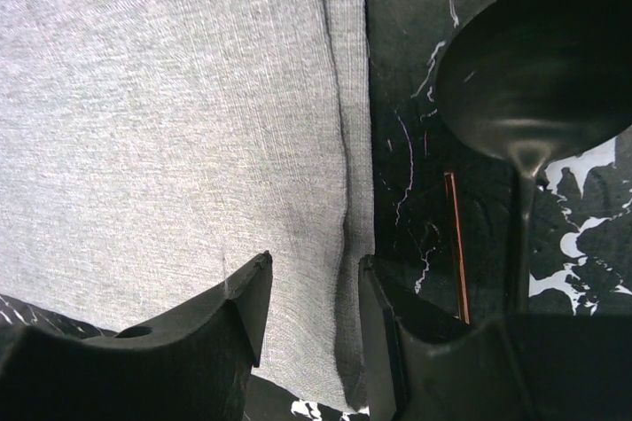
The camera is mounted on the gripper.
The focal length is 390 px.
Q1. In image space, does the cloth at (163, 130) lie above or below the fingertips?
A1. above

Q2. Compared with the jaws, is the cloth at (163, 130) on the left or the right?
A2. left

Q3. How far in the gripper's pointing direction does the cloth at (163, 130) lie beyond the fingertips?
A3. 5.1 cm

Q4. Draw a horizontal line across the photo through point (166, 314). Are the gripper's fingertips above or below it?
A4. above

